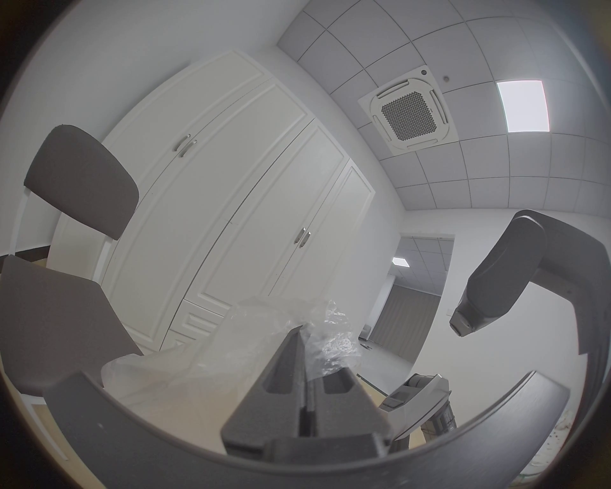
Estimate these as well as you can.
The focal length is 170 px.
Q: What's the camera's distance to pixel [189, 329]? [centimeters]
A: 67.3
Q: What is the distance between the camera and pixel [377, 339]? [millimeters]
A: 5271
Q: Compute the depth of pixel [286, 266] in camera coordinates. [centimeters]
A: 95.5
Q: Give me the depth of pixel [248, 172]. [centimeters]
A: 78.2
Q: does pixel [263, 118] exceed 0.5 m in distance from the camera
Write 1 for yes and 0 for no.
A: 1
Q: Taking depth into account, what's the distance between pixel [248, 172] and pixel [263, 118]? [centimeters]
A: 35.2
